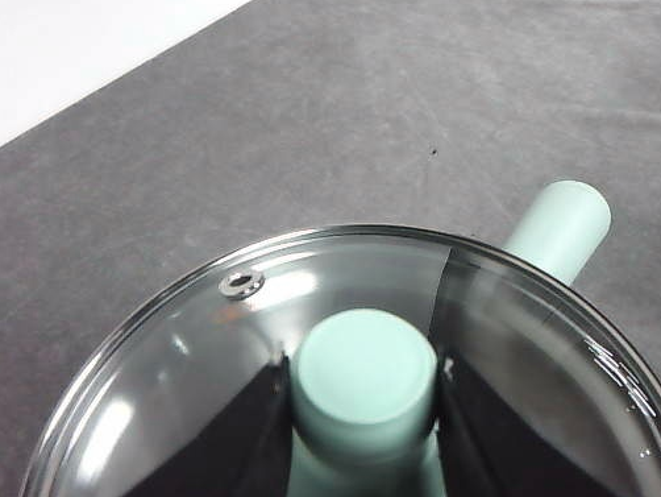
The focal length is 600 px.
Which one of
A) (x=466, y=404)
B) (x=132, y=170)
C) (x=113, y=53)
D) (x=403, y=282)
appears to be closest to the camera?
(x=466, y=404)

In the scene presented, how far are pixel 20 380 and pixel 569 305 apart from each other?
0.288 metres

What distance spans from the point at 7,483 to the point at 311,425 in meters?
0.248

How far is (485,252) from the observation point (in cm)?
19.2

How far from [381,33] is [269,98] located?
0.484 ft

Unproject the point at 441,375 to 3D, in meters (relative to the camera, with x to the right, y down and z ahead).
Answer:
(0.020, 0.023, 0.107)

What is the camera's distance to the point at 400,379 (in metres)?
0.113

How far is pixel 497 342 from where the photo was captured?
0.184 meters

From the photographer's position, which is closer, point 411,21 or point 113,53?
point 113,53

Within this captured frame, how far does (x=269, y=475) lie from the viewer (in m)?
0.095

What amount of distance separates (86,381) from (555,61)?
498 mm

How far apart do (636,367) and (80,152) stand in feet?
1.380

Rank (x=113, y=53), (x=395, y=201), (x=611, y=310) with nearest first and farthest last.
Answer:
(x=611, y=310) < (x=395, y=201) < (x=113, y=53)

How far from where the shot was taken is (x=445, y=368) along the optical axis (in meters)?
0.108

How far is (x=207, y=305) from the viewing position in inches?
7.42

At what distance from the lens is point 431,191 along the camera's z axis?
0.420 m

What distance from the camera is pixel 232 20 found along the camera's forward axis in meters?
0.599

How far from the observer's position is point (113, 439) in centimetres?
16.6

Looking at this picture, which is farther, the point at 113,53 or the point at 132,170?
the point at 113,53

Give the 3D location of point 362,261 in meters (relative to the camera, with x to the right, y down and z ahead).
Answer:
(0.011, 0.004, 0.200)

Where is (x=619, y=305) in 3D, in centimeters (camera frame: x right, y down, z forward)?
(17.1, 3.4, 34.7)

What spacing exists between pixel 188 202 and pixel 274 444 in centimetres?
34.3

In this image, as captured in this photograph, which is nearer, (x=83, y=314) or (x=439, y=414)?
(x=439, y=414)
